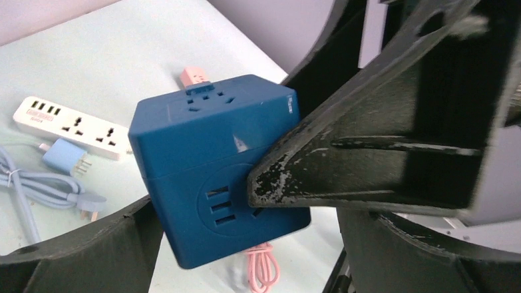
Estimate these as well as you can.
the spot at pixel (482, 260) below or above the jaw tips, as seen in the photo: below
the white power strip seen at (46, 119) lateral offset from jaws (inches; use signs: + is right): -12.3
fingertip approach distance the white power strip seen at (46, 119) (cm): 24.2
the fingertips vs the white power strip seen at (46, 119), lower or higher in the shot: lower
